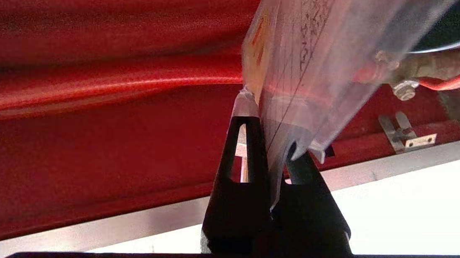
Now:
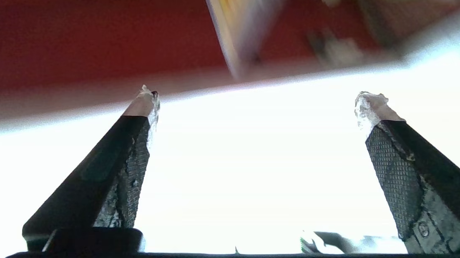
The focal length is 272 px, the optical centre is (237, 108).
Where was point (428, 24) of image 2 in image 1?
out of view
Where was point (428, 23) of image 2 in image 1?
out of view
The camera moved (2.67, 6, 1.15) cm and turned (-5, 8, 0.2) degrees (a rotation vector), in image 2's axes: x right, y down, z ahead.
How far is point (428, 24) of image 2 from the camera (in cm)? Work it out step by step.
Match in image 1: out of view, so can't triangulate
Estimated depth ≈ 29.0 cm
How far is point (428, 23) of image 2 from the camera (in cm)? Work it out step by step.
Match in image 1: out of view, so can't triangulate
Estimated depth ≈ 28.9 cm
